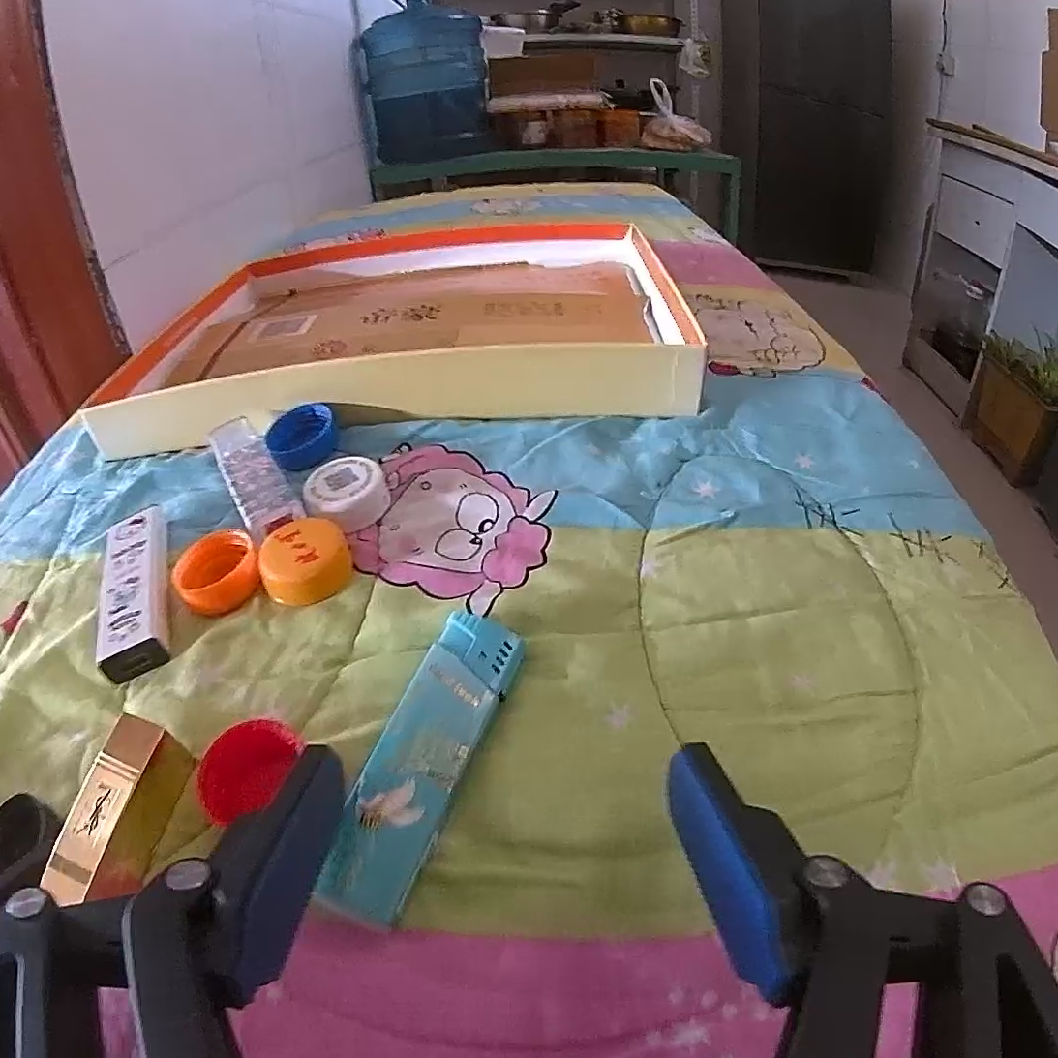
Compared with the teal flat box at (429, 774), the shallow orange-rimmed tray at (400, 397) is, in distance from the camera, farther.
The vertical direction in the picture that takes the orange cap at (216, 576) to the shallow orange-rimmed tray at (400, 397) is up.
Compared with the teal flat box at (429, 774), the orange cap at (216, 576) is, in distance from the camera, farther.
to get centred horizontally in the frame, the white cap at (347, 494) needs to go right.
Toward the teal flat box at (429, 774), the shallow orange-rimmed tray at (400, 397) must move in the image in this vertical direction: down.
